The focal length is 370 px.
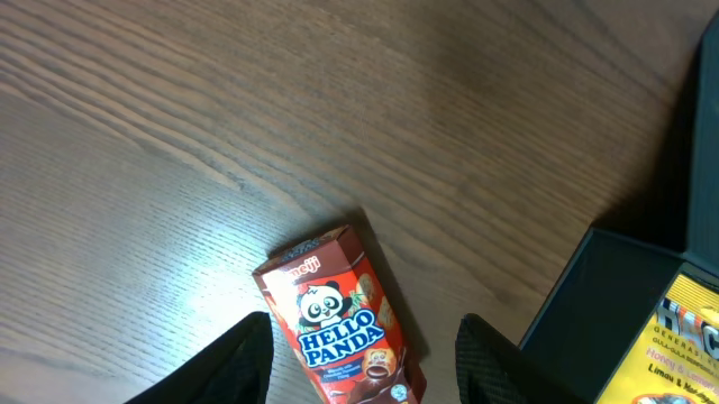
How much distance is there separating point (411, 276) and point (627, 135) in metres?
0.20

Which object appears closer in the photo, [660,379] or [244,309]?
[660,379]

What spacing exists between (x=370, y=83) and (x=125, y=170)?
19.1cm

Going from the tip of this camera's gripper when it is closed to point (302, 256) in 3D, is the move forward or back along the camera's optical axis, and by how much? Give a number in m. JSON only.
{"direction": "forward", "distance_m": 0.147}

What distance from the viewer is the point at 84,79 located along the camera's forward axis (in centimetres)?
25.6

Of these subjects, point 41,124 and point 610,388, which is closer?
point 610,388

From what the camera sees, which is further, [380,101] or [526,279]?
[526,279]

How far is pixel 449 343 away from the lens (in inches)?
11.87

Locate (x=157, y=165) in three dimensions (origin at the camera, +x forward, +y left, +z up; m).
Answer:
(0.268, 0.151, 0.028)

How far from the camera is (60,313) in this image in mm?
282

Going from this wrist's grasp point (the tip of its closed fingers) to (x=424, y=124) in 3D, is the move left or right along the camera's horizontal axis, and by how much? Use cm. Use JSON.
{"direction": "right", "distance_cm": 4.7}

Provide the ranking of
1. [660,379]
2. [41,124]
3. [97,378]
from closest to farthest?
1. [660,379]
2. [41,124]
3. [97,378]

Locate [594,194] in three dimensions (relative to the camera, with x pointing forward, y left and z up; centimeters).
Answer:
(28.8, -18.5, 0.7)

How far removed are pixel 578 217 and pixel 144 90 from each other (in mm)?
343

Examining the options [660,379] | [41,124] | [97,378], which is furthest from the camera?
[97,378]

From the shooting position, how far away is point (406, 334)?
297mm

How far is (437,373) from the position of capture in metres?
0.30

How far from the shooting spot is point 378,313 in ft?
0.83

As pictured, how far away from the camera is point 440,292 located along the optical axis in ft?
0.96

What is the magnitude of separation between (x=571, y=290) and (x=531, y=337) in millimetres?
51

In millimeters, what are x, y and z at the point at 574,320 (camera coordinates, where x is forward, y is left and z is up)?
(267, -157, -87)

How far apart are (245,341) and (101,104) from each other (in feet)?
0.87

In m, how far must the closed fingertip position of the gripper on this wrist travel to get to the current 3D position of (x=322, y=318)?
0.16

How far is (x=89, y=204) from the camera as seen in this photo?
270 millimetres

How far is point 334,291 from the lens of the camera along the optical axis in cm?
24.6

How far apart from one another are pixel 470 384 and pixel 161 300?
0.895 ft

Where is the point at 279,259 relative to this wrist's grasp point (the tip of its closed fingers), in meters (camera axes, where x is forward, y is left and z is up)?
(0.162, 0.057, -0.006)
